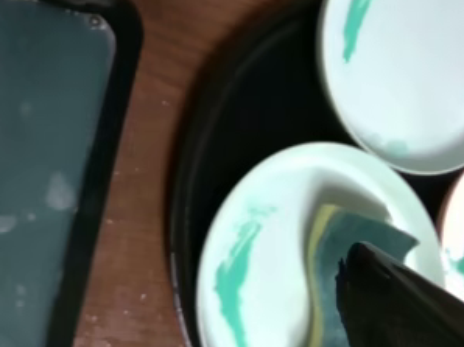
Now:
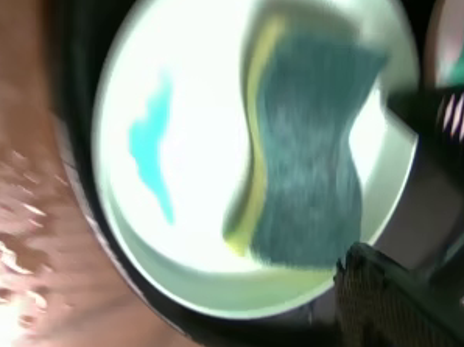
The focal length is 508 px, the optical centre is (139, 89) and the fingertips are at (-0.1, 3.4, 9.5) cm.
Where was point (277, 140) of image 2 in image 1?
[331, 295]
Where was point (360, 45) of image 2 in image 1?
[393, 226]
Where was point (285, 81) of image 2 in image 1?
[336, 248]
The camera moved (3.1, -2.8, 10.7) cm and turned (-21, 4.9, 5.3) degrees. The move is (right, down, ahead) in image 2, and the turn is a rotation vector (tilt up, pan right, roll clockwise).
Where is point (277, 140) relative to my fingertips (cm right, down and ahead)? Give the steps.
Same point in image 1: (331, 295)
Lens distortion: too large to triangulate
Depth ~ 24.5 cm
Right of the camera = (x - centre x) * depth / focal length = (277 - 139) * 24.5 / 508 = 6.7 cm
Down from the camera = (y - centre y) * depth / focal length = (140 - 89) * 24.5 / 508 = 2.5 cm
From the fingertips = (right, down, depth) - fingertips = (6.7, 2.5, 24.5) - (-0.1, 3.4, 9.5) = (6.8, -0.9, 15.0) cm
Is that point where the fingertips would close? no
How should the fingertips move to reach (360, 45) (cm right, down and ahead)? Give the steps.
Same point in image 1: (393, 226)
Lens distortion: small, but there's too little parallax to triangulate reliably
Depth ~ 25.5 cm
Right of the camera = (x - centre x) * depth / focal length = (360 - 139) * 25.5 / 508 = 11.1 cm
Down from the camera = (y - centre y) * depth / focal length = (45 - 89) * 25.5 / 508 = -2.2 cm
From the fingertips = (right, down, depth) - fingertips = (11.1, -2.2, 25.5) - (-0.1, 3.4, 9.5) = (11.2, -5.6, 16.0) cm
Is that point where the fingertips would close? no
